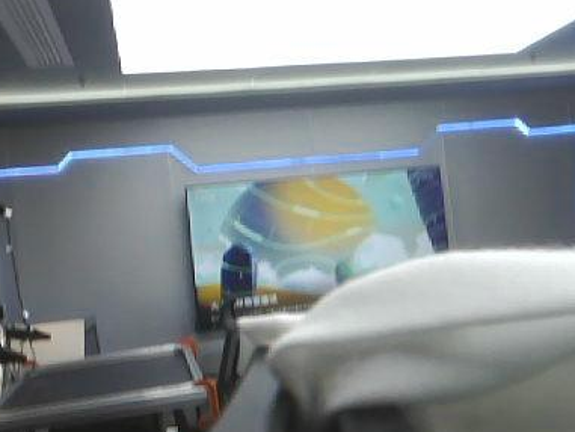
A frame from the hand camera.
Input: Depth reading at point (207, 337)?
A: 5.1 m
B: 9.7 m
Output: A
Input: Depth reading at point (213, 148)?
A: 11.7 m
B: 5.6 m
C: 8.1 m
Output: B
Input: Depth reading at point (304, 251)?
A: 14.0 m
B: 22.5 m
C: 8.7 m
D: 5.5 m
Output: D
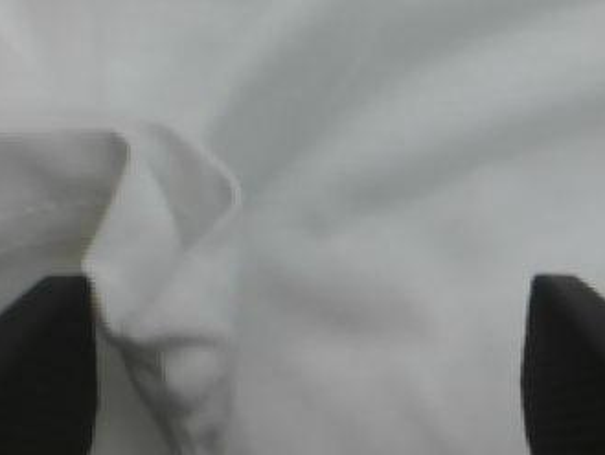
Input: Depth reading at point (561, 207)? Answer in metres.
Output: 0.2 m
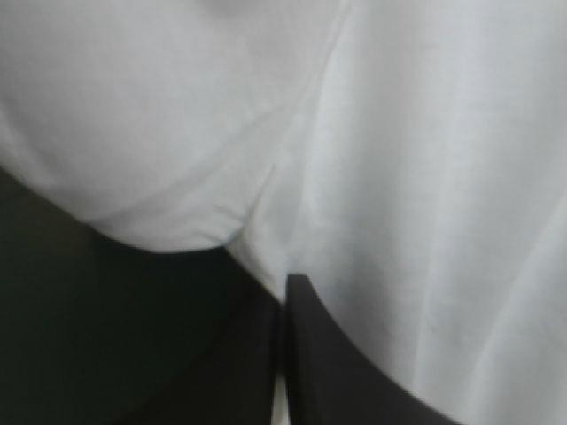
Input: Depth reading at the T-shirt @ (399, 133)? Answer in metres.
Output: 0.1 m
